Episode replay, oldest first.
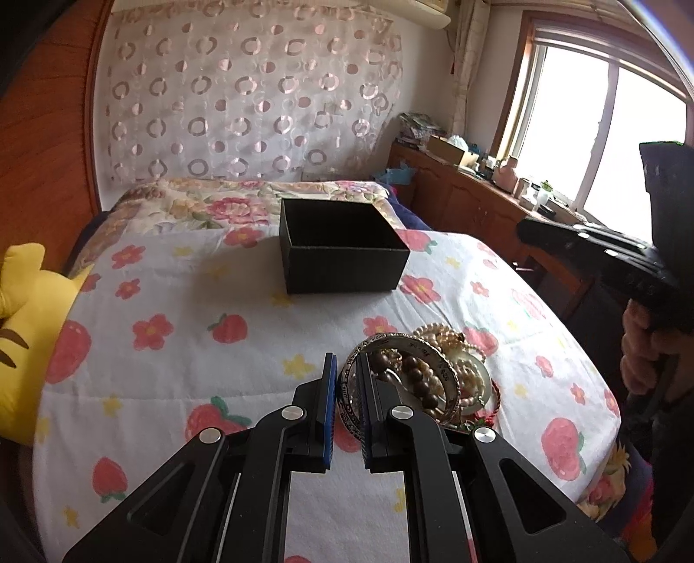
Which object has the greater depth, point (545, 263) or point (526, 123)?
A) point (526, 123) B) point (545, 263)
A) point (526, 123)
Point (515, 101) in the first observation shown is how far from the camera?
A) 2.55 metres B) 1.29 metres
B) 1.29 metres
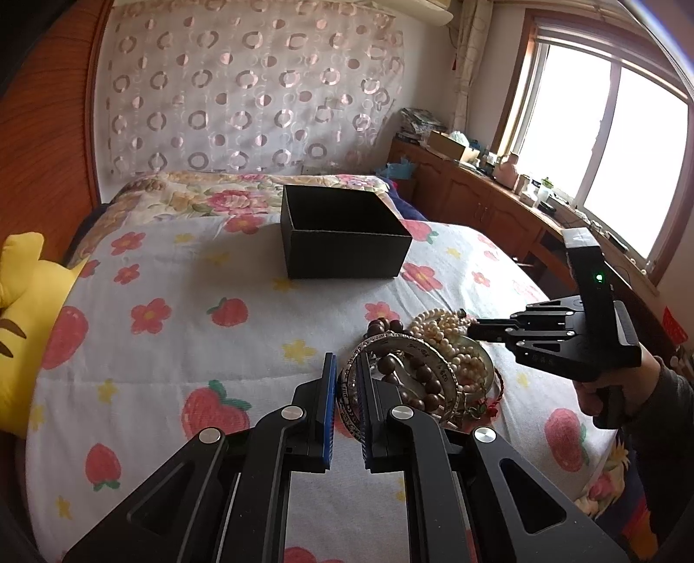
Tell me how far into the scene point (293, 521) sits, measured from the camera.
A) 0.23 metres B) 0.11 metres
B) 0.11 metres
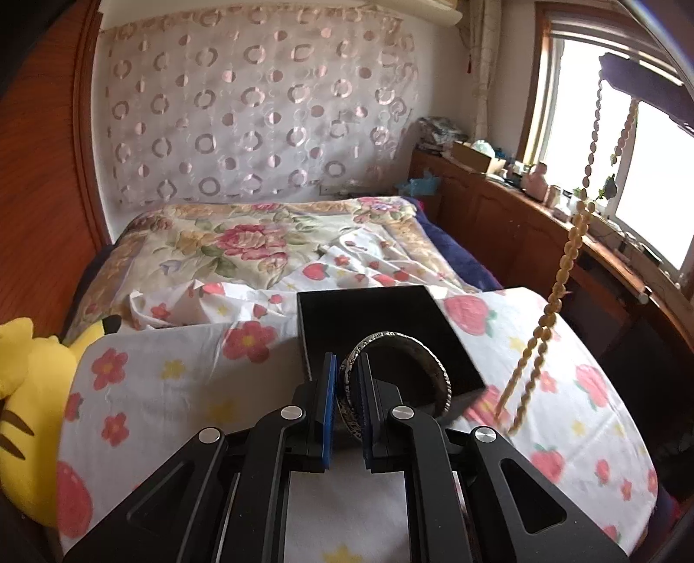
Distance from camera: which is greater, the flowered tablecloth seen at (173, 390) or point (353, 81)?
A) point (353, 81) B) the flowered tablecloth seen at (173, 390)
A) point (353, 81)
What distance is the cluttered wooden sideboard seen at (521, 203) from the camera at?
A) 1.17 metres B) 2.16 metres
A) 1.17 metres
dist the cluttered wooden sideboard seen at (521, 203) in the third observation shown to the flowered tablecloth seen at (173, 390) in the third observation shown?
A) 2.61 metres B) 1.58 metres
B) 1.58 metres
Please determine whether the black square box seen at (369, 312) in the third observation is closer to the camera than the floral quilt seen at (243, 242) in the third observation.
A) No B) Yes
B) Yes
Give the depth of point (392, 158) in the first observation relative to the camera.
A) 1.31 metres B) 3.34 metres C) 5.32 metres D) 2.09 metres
D) 2.09 metres
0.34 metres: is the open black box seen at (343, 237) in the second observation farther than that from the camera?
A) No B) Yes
A) No
